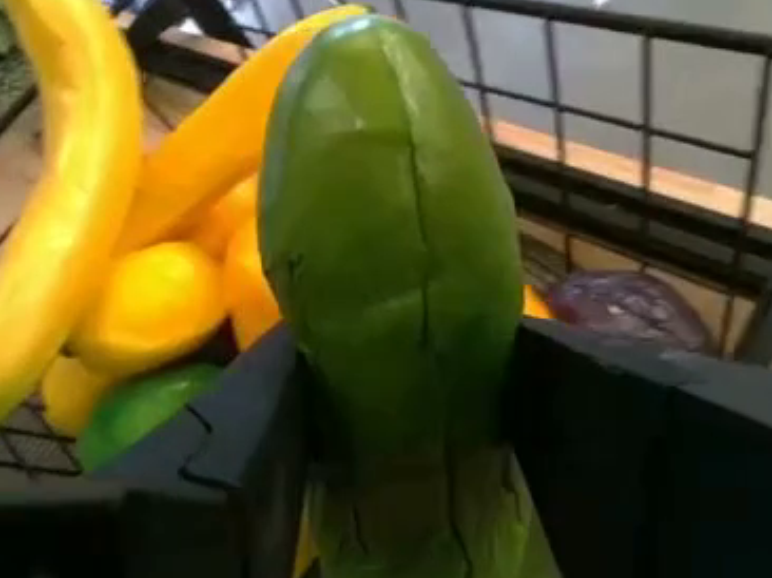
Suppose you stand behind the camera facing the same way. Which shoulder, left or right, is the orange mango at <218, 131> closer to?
left
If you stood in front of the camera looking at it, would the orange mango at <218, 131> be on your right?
yes
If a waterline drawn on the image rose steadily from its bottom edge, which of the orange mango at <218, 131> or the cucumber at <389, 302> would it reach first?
the cucumber
